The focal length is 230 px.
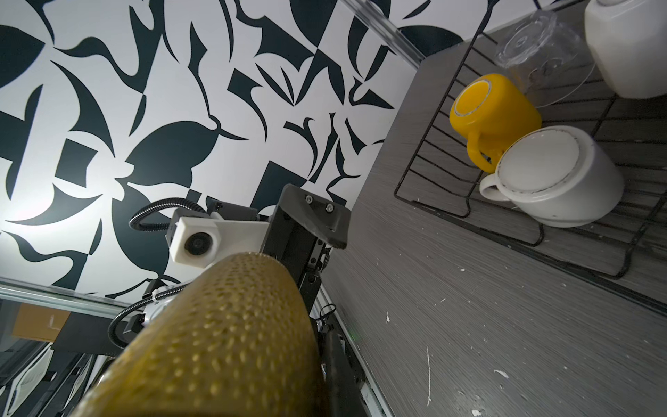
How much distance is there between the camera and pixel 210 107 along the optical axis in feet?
1.988

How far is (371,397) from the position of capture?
0.445m

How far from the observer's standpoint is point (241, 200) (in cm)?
68.7

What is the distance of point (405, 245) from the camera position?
1.642 ft

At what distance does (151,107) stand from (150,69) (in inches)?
3.08

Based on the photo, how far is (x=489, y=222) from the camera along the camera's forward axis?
36.7 cm

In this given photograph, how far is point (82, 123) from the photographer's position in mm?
539

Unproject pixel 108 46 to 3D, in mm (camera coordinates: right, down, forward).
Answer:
(-473, -342, 520)

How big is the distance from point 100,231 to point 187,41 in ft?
1.633

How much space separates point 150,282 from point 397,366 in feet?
2.204

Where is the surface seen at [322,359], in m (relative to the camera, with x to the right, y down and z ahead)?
(0.000, 0.052, 0.087)

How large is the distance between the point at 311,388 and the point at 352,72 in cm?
75.8

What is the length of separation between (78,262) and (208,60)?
58.9 cm

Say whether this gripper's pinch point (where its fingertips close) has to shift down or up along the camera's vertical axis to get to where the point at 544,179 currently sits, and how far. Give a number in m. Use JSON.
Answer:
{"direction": "up", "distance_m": 0.079}

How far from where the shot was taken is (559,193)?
0.733 ft

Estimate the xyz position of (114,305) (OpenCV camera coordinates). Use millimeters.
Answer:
(-575, 249, 651)

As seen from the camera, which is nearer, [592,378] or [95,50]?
[592,378]

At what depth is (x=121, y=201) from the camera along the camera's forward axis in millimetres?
599

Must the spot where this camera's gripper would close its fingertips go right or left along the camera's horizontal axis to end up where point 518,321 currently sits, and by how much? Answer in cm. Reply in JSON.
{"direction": "right", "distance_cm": 25.2}

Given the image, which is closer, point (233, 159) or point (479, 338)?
point (479, 338)

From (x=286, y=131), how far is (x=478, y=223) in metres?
0.520

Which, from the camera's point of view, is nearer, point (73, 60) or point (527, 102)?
point (527, 102)

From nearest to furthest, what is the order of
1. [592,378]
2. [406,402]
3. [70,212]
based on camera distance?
[592,378]
[406,402]
[70,212]

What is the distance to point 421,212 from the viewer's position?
492mm

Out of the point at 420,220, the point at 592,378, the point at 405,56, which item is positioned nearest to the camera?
the point at 592,378

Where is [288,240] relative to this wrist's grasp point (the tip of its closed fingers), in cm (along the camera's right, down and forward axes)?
(-3.1, -2.4, 12.4)

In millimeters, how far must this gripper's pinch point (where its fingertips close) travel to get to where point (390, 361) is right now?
422
